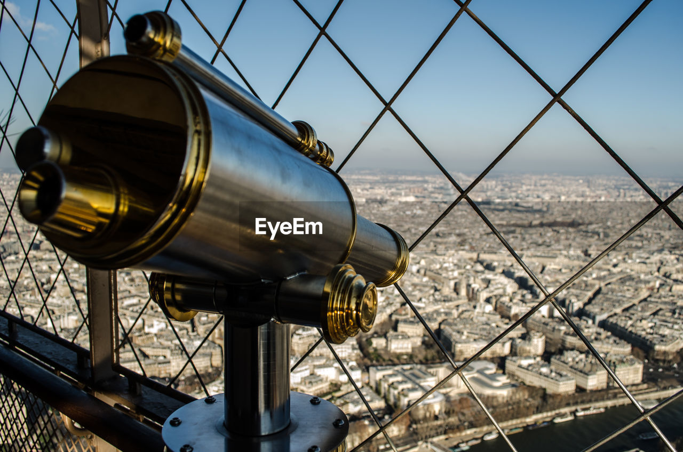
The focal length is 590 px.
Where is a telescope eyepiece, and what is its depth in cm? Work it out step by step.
Pixel: (41, 192)
Edge pixels: (31, 222), (51, 163)
Apparent span = √((51 - 31)² + (222 - 163)²) = 62 px
True span ≈ 5.6 cm
Distance from the camera = focal length · true span / apparent span = 590 · 5.6 / 62 = 53.3 cm
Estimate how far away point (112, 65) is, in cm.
64.4
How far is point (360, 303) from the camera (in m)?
0.768
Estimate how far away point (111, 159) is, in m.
0.622
